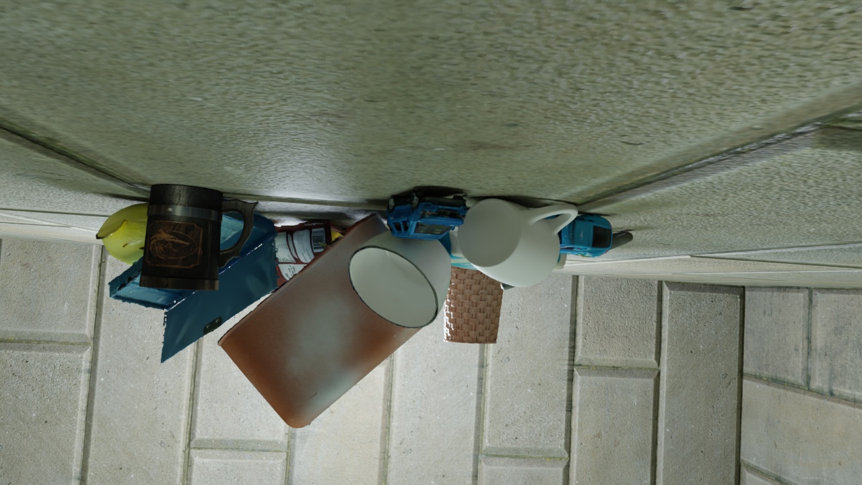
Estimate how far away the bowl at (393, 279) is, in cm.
69.4
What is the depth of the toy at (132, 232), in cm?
85.6
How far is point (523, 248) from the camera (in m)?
0.573
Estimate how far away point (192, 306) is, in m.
0.727
